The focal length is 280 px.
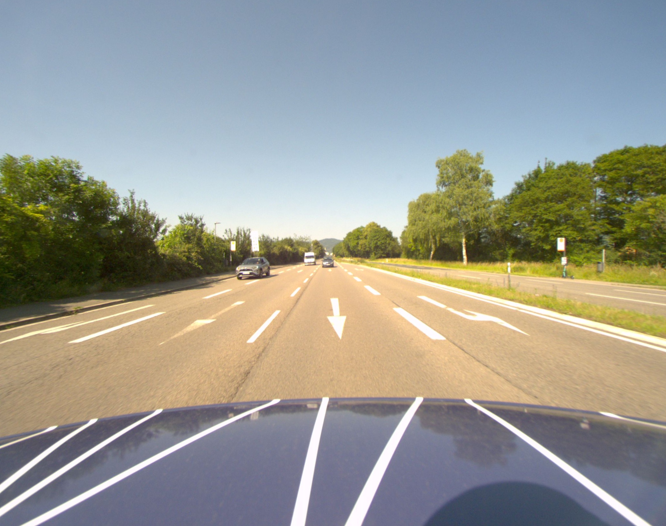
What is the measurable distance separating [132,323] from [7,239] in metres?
5.80

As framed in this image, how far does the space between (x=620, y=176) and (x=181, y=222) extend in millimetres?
42150

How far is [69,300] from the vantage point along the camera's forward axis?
436 inches

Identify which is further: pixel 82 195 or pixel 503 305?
pixel 82 195

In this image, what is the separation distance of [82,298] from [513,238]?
2258 inches

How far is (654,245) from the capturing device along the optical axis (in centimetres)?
2491

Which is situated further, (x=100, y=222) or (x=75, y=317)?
(x=100, y=222)

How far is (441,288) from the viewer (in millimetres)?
13193

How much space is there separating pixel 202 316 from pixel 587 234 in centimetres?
4075

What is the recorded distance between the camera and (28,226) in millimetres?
9948

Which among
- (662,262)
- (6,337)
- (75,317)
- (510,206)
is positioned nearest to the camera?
(6,337)

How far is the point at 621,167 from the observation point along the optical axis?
30068mm

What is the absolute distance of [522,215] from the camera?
3603 cm

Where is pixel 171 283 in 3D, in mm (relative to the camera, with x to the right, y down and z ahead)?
(-10613, 1349, 17922)

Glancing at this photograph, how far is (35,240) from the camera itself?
9913mm

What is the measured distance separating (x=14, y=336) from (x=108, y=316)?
6.95 feet

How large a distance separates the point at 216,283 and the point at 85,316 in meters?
10.8

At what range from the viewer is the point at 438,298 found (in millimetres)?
10803

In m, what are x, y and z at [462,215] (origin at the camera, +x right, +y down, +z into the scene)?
(18.67, -6.88, 40.54)

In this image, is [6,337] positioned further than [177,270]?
No

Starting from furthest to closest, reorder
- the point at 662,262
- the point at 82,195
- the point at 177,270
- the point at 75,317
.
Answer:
the point at 662,262
the point at 177,270
the point at 82,195
the point at 75,317

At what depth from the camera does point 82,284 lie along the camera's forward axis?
12.2m

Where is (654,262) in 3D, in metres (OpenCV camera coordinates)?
(28.30, -0.09, 25.28)
